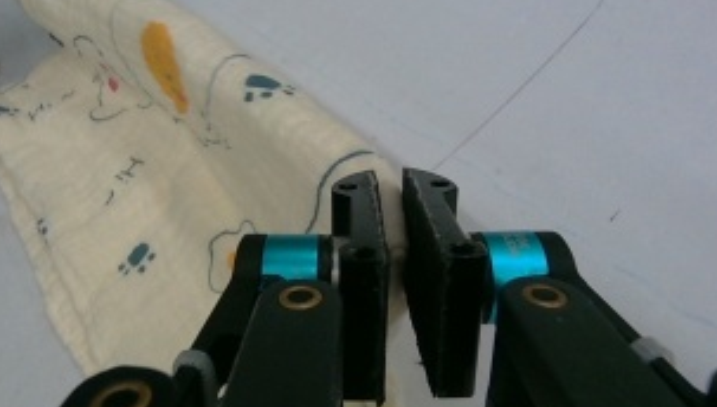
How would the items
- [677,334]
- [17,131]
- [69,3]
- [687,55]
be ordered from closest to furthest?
1. [677,334]
2. [687,55]
3. [69,3]
4. [17,131]

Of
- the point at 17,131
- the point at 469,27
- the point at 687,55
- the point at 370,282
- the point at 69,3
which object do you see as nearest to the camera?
the point at 370,282

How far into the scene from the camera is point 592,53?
18.8 cm

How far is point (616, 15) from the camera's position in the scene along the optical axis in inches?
7.61

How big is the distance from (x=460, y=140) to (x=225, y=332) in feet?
0.43

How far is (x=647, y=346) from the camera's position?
0.219ft

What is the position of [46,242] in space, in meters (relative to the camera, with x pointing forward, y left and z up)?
(0.222, 0.139, -0.017)

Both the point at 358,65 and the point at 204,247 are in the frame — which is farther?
the point at 358,65

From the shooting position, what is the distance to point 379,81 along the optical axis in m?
0.21

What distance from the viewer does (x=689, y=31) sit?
0.592 feet

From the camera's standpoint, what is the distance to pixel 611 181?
6.37 inches

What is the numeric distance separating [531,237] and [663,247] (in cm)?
8.5

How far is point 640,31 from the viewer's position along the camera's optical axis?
18.7 cm

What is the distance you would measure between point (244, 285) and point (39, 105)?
259mm

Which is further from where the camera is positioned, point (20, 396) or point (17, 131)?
point (17, 131)

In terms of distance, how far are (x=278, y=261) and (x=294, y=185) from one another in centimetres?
7.8

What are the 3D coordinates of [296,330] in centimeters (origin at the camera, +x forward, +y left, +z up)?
(6.3, 0.8, -1.6)

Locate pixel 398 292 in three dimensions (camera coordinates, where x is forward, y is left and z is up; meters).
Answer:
(0.103, -0.008, -0.018)

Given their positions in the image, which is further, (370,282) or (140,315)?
(140,315)

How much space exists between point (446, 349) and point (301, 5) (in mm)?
218

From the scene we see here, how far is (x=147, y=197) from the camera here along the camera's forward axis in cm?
21.2

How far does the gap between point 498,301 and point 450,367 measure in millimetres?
16

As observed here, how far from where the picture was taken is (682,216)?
0.15 metres
